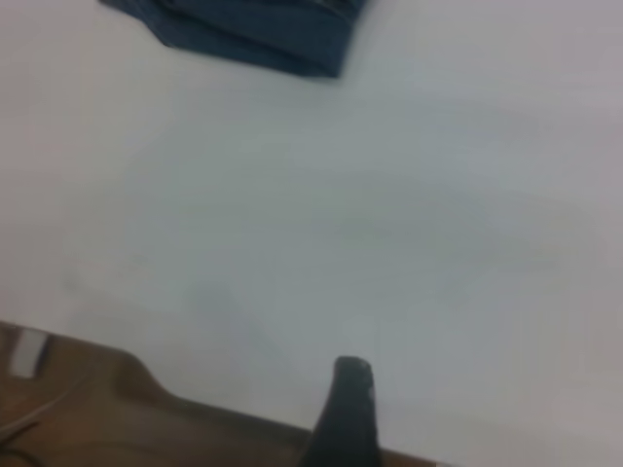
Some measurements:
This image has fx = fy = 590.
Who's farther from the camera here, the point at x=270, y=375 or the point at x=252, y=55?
The point at x=252, y=55.
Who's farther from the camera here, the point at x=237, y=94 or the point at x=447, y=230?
The point at x=237, y=94.
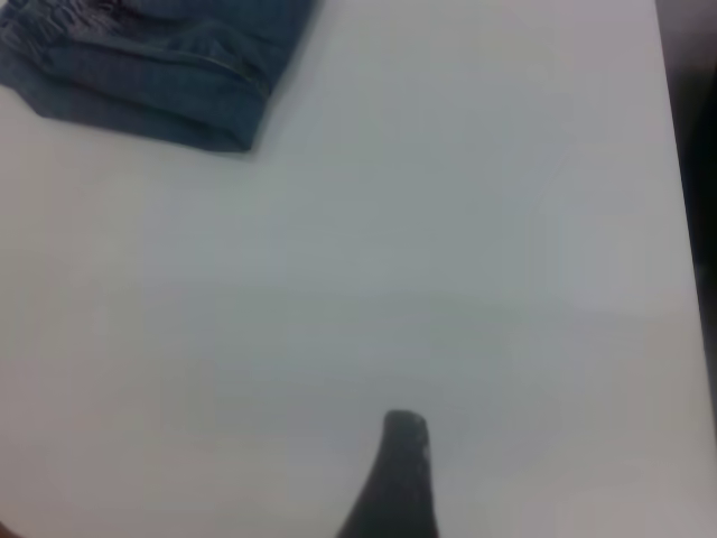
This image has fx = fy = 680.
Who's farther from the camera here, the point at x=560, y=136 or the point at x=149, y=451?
The point at x=560, y=136.
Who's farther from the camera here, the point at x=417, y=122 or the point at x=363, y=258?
The point at x=417, y=122.
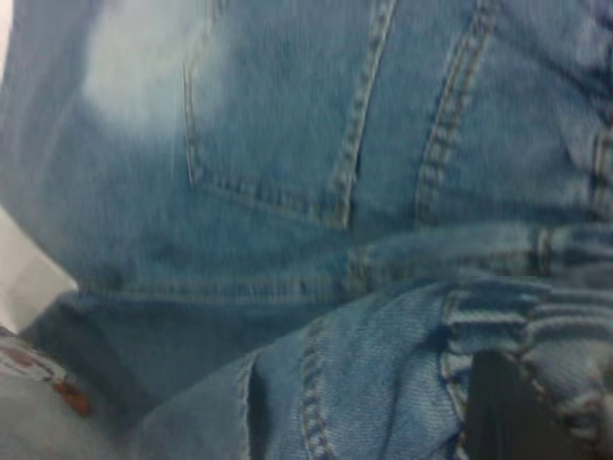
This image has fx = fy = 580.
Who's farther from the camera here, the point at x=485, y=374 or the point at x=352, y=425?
The point at x=352, y=425.
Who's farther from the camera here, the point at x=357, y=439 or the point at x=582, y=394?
The point at x=357, y=439.
